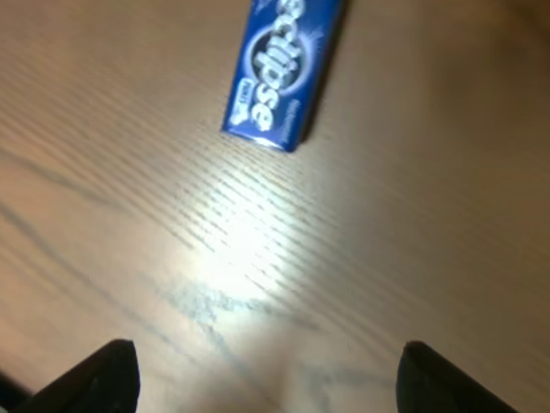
- point x=282, y=154 depth (from camera): 9.3 inches
- depth of point x=62, y=75: 10.2 inches
- depth reading for point x=341, y=219: 9.4 inches
- point x=35, y=270 camera depth: 12.2 inches
- depth at point x=413, y=231: 9.1 inches
